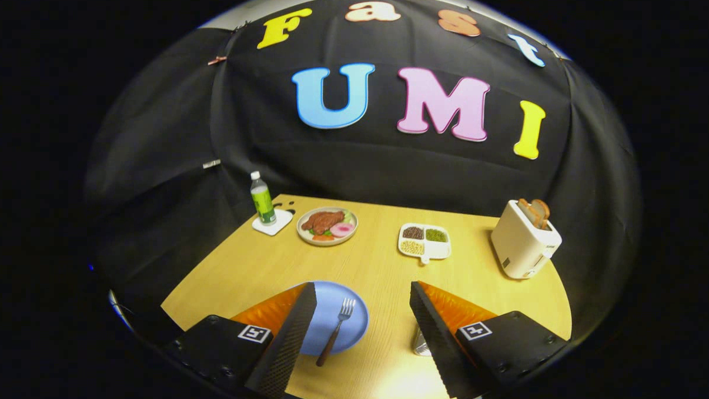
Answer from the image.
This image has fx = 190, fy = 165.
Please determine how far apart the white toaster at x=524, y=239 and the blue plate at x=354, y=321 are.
around 45.2 cm

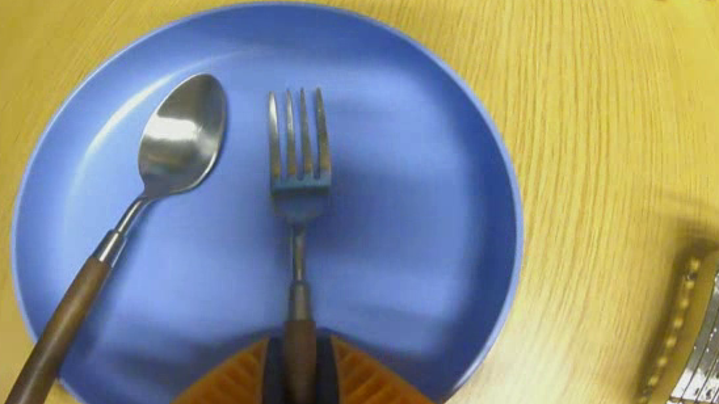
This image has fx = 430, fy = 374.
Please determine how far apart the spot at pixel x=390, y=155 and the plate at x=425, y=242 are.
around 4.2 cm

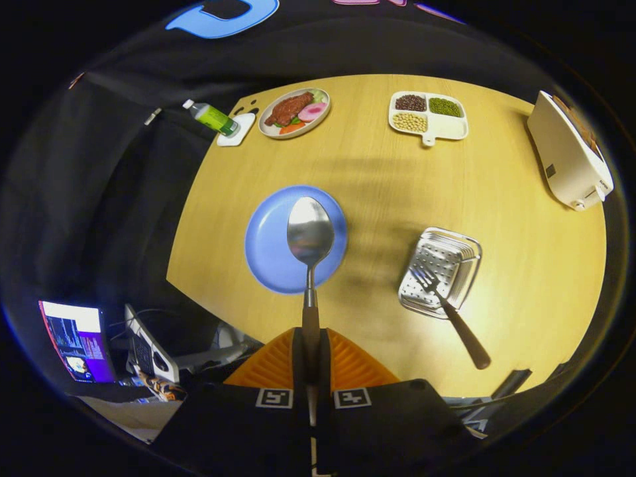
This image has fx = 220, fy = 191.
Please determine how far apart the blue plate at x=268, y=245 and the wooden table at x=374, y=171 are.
around 25.5 cm

